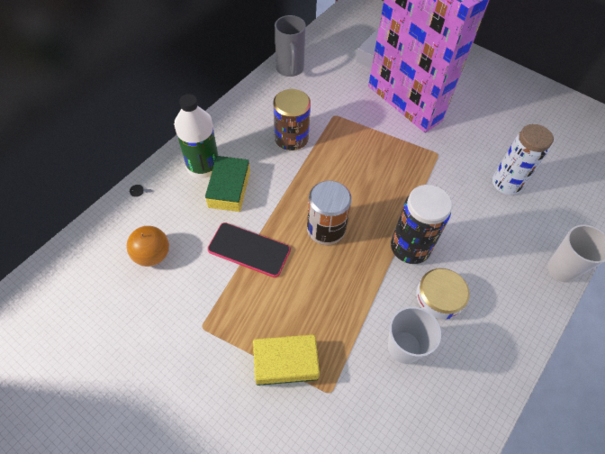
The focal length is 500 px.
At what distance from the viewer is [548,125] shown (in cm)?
110.0

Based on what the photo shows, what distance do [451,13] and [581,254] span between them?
0.482m

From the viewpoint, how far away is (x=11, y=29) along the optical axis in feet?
2.562

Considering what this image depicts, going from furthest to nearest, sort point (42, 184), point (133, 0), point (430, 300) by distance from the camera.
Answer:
1. point (42, 184)
2. point (133, 0)
3. point (430, 300)

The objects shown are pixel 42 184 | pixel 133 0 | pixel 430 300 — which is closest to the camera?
pixel 430 300

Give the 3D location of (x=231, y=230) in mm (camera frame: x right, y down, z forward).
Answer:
(-133, 6, 930)

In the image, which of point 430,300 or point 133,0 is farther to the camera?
point 133,0

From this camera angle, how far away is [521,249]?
36.85 inches

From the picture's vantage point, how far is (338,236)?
35.67 inches

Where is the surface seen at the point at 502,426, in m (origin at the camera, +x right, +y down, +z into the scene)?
(0.310, 0.309, 0.773)

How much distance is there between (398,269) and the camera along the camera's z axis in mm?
907

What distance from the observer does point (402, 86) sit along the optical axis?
105.4 cm

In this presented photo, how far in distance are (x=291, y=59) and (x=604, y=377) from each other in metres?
1.421

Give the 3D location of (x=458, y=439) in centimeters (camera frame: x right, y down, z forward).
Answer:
(23.9, 32.4, 76.1)

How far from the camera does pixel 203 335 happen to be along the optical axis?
0.834m

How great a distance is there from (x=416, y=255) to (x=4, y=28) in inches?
30.27

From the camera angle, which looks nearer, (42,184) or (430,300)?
(430,300)

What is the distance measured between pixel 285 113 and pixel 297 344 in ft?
1.438

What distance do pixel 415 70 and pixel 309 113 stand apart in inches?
9.13

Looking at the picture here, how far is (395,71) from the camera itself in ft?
3.431

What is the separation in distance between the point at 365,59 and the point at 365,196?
15.01 inches

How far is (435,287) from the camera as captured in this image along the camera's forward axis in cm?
85.3
